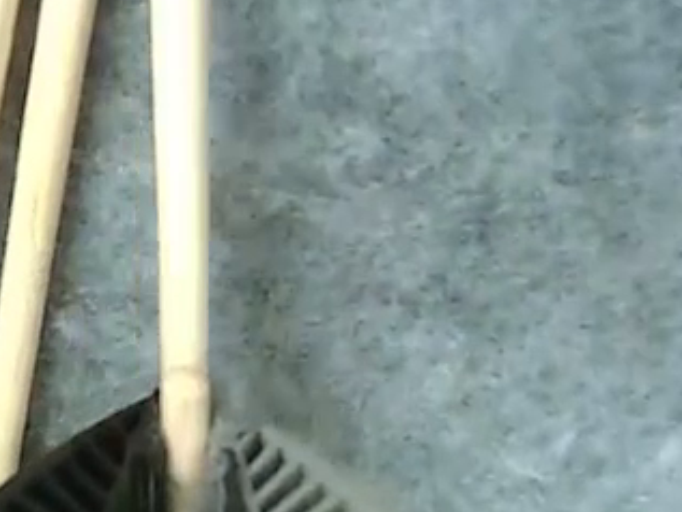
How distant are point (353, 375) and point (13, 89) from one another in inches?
2.33

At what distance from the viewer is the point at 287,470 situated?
114 millimetres

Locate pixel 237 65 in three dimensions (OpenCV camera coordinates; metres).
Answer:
(-0.012, -0.022, 0.111)

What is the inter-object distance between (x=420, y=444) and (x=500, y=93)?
0.05 meters

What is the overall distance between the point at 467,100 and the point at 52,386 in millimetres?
65

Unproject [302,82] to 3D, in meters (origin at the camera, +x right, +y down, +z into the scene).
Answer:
(-0.005, -0.020, 0.113)

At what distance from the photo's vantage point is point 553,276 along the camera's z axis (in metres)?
0.13

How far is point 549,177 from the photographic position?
126 millimetres

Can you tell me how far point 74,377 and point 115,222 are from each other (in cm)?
2.4

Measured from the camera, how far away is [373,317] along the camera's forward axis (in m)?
0.13

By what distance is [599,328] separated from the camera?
0.14 meters

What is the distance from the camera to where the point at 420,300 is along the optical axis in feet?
0.43

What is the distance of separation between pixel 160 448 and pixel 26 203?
3.5cm

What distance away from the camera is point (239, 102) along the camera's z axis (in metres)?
0.11

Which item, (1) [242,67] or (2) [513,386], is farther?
(2) [513,386]

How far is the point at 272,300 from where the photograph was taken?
12.6cm

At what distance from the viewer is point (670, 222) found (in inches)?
5.19

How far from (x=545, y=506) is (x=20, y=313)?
0.08 meters

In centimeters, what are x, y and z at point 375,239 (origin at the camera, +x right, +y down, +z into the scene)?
(0.4, -0.2, 12.5)

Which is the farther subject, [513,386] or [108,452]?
[513,386]

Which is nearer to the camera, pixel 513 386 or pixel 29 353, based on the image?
pixel 29 353
